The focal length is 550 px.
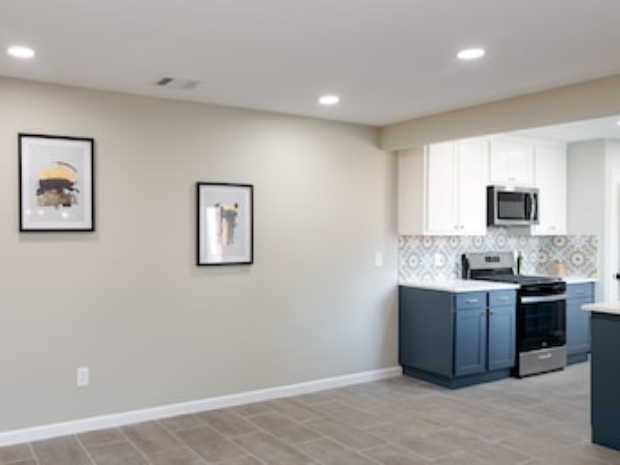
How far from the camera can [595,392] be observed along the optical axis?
397 centimetres

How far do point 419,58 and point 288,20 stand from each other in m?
0.98

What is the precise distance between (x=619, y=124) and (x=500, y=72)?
259 centimetres

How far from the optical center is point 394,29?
114 inches

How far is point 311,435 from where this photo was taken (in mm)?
3803

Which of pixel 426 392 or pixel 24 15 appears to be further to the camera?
pixel 426 392

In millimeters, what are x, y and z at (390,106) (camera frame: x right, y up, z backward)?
(618, 1011, -4606)

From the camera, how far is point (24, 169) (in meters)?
3.36

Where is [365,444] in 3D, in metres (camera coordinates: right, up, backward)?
(0.35, -1.41, -3.69)

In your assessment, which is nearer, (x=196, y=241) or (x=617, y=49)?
(x=617, y=49)

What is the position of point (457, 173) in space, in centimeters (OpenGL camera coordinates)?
(139, 57, -567)

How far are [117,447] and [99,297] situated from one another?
103 centimetres

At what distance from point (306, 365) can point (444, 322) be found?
51.4 inches

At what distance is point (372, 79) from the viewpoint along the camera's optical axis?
378cm

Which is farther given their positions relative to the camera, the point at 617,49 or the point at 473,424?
the point at 473,424

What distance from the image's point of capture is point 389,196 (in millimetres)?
5548

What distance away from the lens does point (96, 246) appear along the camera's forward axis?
12.1ft

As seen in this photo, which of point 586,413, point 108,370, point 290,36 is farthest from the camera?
point 586,413

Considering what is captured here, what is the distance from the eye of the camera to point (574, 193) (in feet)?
22.3

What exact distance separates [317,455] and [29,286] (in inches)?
85.5

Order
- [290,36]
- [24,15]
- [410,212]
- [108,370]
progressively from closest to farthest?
[24,15]
[290,36]
[108,370]
[410,212]

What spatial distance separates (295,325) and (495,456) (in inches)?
72.5

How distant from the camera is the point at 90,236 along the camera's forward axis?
3.66 metres
